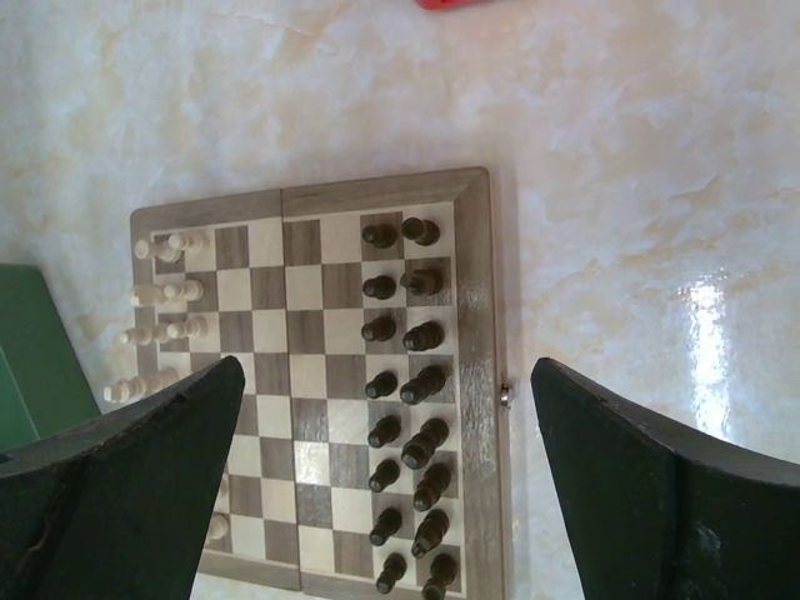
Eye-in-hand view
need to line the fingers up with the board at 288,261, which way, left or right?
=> left
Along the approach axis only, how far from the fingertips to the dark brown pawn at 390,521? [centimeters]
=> 1.5 centimeters
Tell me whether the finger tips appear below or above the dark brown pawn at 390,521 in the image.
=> above
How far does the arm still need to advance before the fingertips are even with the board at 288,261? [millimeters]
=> 162 millimeters
